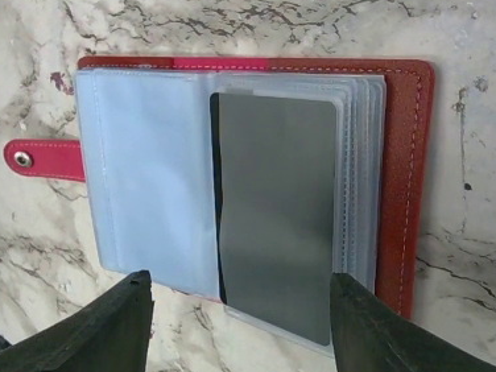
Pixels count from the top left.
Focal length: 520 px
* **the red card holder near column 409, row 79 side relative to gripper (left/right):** right
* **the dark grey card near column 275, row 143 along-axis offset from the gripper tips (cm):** 4.9
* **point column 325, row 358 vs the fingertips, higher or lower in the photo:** lower
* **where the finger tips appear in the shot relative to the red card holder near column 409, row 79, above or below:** below
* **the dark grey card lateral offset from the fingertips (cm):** 1.1 right
